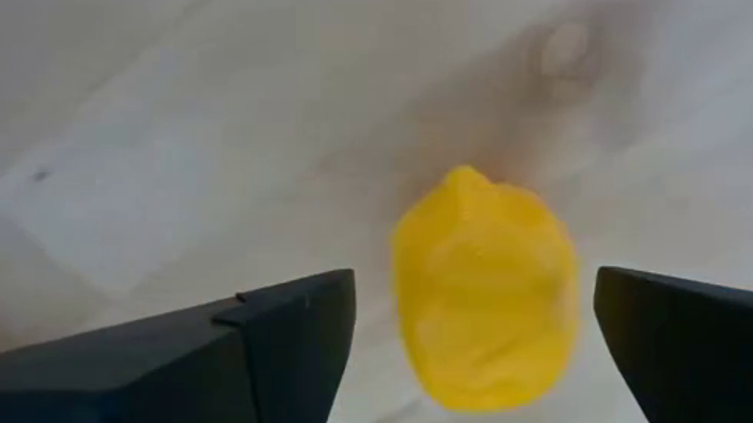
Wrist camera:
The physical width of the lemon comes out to 4cm.
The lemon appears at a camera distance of 11cm.
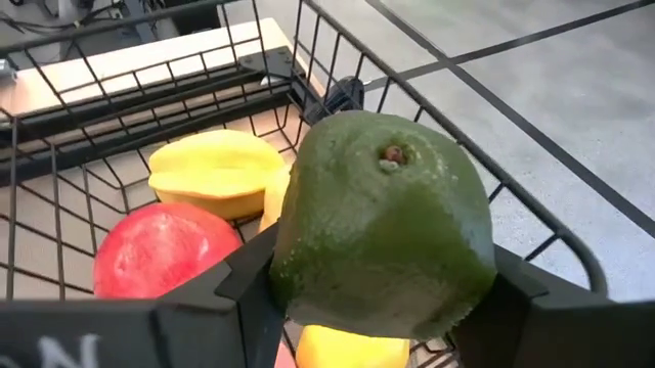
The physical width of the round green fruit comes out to 5cm.
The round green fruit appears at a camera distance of 7cm.
